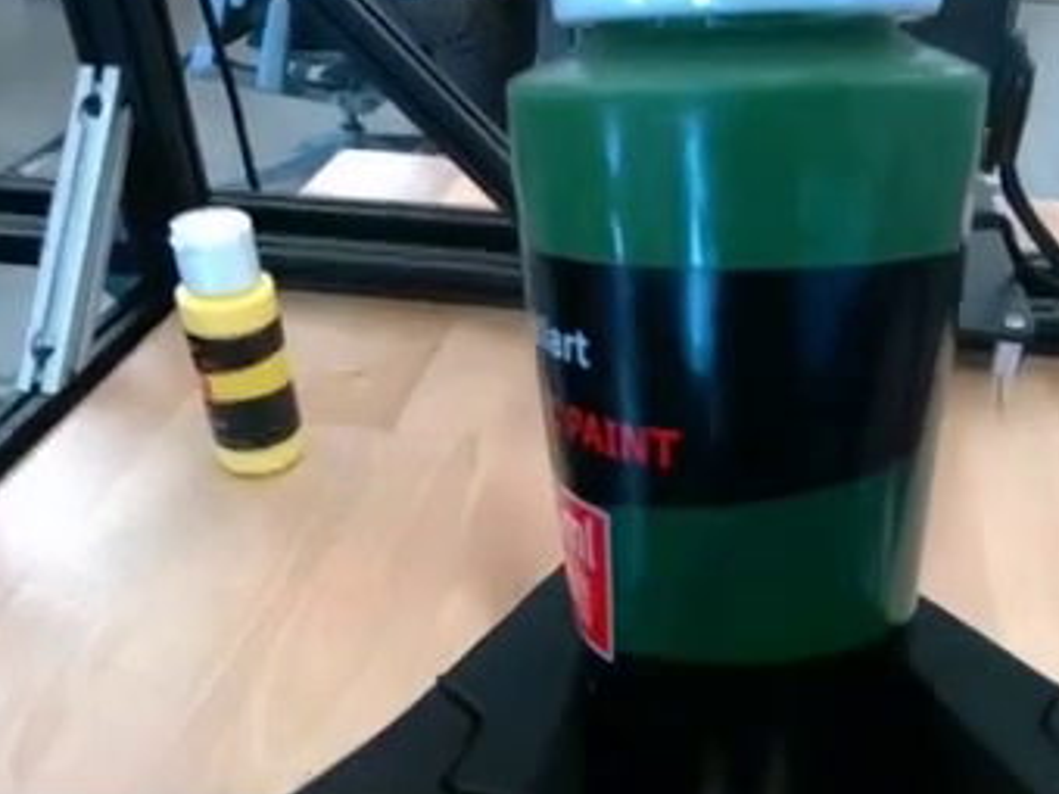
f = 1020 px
[INFO] the yellow bottle at column 232, row 312 major axis length (cm): 10.0
[INFO] the yellow bottle at column 232, row 312 width (real) (cm): 3.2
[INFO] deeper object, the green paint bottle at column 749, row 132 vs the yellow bottle at column 232, row 312: yellow bottle
